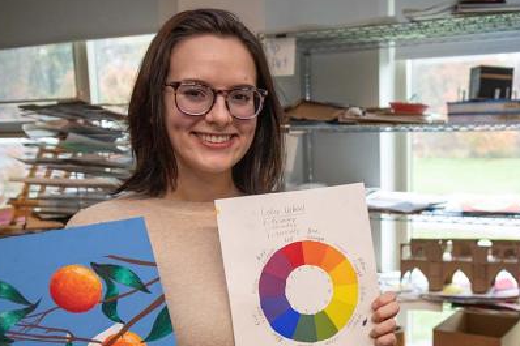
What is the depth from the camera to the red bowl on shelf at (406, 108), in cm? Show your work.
Edge pixels: (389, 106), (427, 109)
True span across the line of sight ~ 13.2 cm
Apparent span = sqrt((427 - 389)**2 + (109 - 106)**2) = 38 px
Focal length ~ 650 px
Depth = focal length * true span / apparent span = 650 * 13.2 / 38 = 225.8 cm
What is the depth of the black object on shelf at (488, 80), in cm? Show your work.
Edge pixels: (469, 82), (513, 82)
True span across the line of sight ~ 15.1 cm
Apparent span = 513 - 469 = 44 px
Depth = focal length * true span / apparent span = 650 * 15.1 / 44 = 223.1 cm
